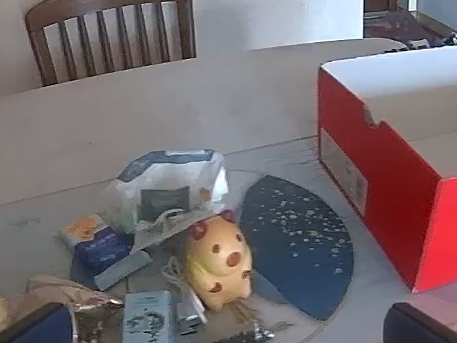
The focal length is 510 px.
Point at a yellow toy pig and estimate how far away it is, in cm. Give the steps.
Position in the image: (219, 263)
Edge pixels: (184, 277), (250, 249)
Size in pixels = √((250 - 184)² + (277 - 249)²) = 72 px
Actual size ≈ 5.3 cm
Depth = focal length × actual size / size in pixels = 510 × 5.3 / 72 = 37.5 cm
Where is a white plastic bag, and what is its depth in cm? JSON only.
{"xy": [167, 185], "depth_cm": 44.1}
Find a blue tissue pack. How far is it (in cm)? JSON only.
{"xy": [100, 249], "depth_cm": 42.9}
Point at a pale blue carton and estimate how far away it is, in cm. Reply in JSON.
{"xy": [148, 342], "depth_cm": 32.0}
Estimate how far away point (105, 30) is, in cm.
134.1
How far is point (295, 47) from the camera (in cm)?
81.3
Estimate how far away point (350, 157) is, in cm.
45.0
